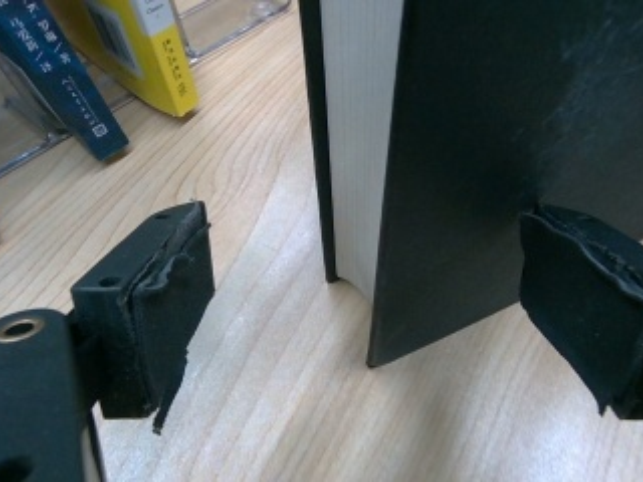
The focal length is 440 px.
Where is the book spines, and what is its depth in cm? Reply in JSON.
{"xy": [63, 75], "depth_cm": 15.8}
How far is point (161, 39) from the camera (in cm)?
17.5
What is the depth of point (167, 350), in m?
0.077
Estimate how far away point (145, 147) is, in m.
0.199
